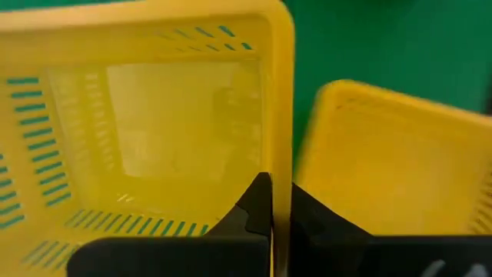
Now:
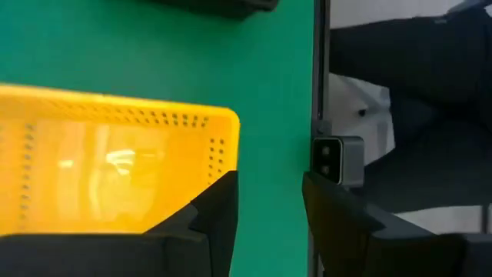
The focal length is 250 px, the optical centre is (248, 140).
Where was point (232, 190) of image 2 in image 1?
on the gripper
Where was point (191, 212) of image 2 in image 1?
on the gripper
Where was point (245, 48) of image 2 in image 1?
[402, 26]
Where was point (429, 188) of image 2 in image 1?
out of view
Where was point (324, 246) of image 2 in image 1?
on the gripper
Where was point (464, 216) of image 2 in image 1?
out of view
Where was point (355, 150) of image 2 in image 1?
out of view
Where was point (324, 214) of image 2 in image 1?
on the gripper
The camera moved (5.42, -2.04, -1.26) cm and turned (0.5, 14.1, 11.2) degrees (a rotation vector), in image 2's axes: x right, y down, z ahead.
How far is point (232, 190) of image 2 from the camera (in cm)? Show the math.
Same point in image 1: it moves with the camera, so can't triangulate
Depth by eye ≈ 8.7 cm
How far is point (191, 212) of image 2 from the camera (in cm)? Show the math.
Same point in image 1: it moves with the camera, so can't triangulate
Depth by eye ≈ 6.8 cm
